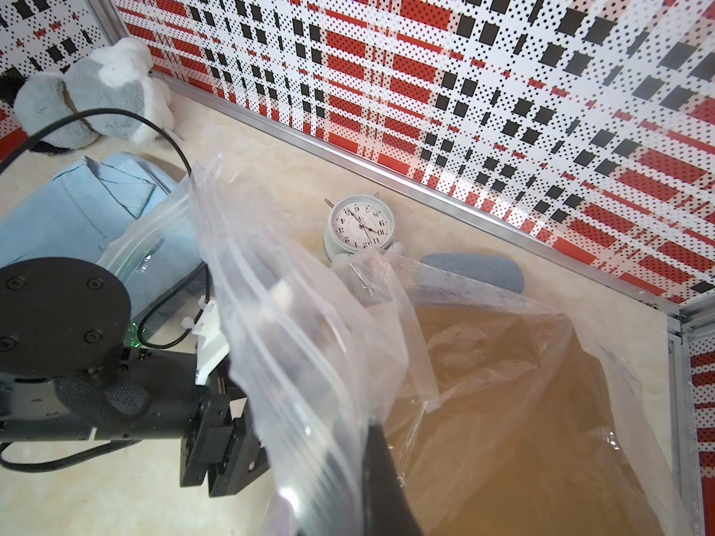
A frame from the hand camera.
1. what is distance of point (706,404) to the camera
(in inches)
Its depth is about 17.8 in.
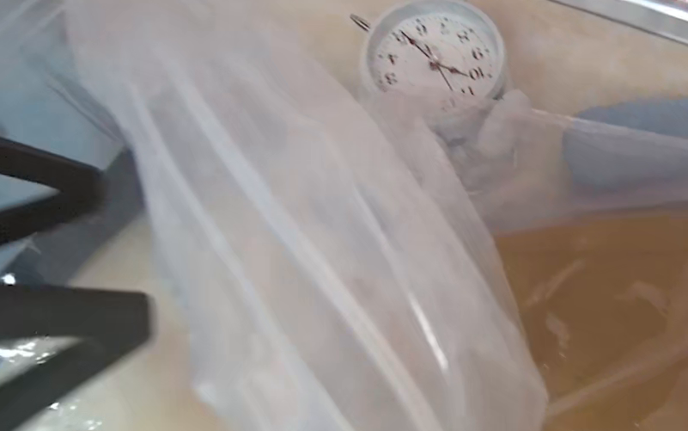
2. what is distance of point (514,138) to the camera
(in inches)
Its depth is about 15.5 in.
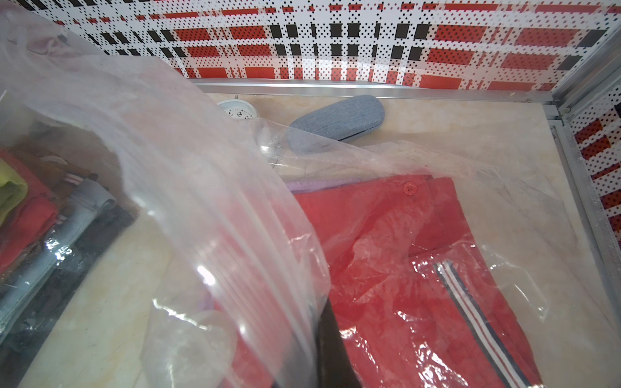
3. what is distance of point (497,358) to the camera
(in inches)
Its depth is about 7.4 in.
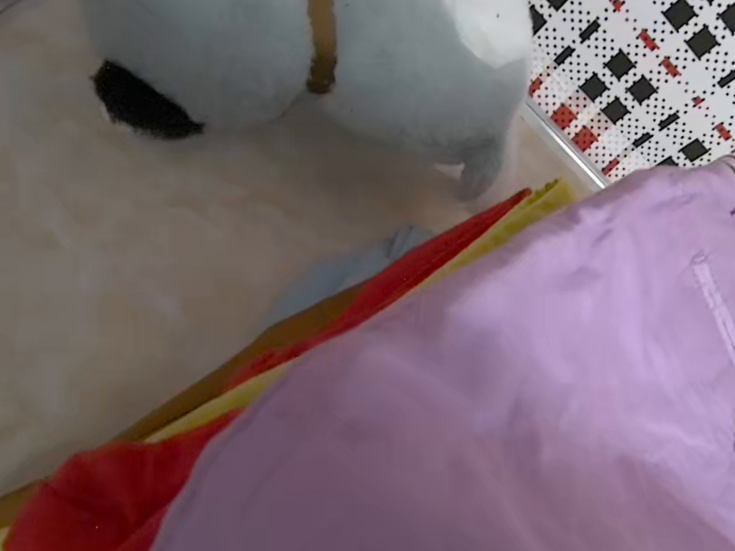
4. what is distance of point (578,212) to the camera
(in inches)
Its depth is about 7.6 in.
